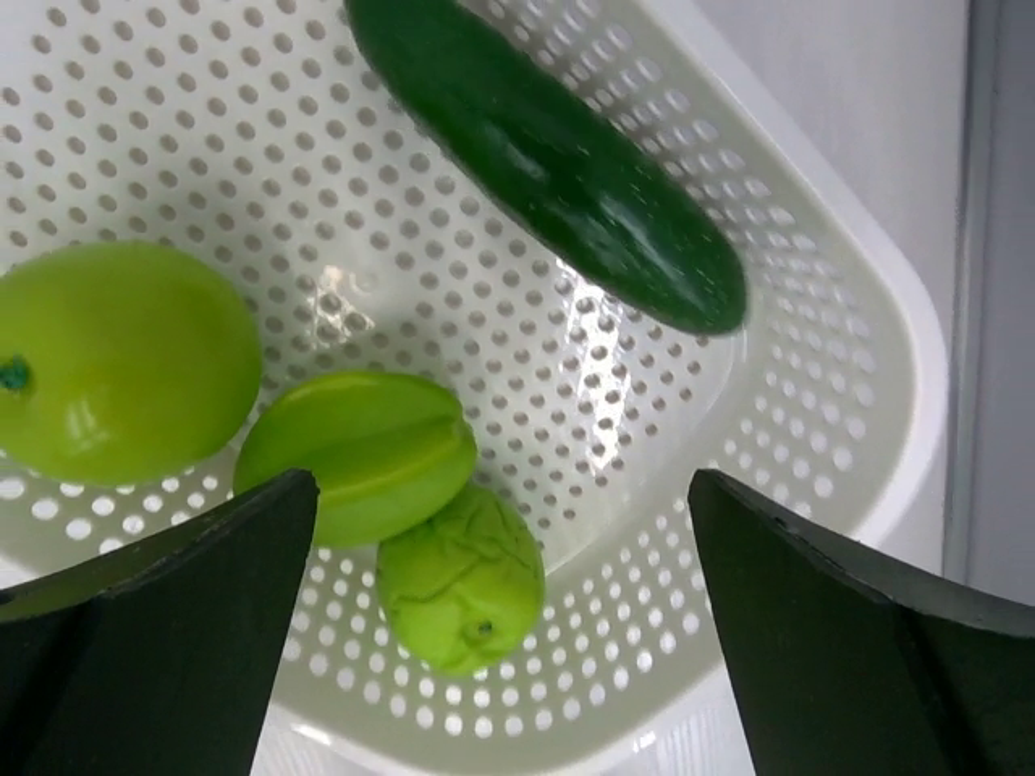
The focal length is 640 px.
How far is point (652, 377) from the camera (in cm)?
26.9
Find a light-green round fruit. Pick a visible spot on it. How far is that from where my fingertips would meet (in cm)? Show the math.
Where the fingertips would meet: pixel (501, 479), depth ≈ 14.9 cm
Light-green round fruit: pixel (461, 581), depth ≈ 22.1 cm
Ahead = object depth − fingertip depth = 22.1 − 14.9 = 7.2 cm
Right of the fingertips ≈ -1.6 cm
Down from the fingertips ≈ 4.6 cm
Total distance = √(ahead² + right² + down²) = √(7.2² + (-1.6)² + 4.6²) = 8.7 cm
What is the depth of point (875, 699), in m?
0.075
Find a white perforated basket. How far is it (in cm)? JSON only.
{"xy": [228, 130], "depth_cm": 22.4}
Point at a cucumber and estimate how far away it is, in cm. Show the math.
Location: (555, 165)
Opposite edges: (504, 210), (589, 106)
Size in pixels = √((589 − 504)² + (210 − 106)²) = 134 px
True size ≈ 4.2 cm
Depth = focal length × true size ÷ size in pixels = 640 × 4.2 ÷ 134 = 20.1 cm
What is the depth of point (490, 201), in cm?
23.9
